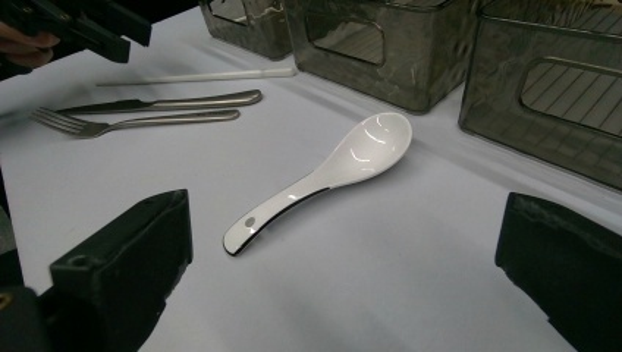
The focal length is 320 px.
Pixel [455, 236] has a depth from the camera of 0.163 m.
The camera is separated from pixel [217, 286] by 0.167 m.
From where the picture was taken, pixel [239, 195] is about 0.211 m away.
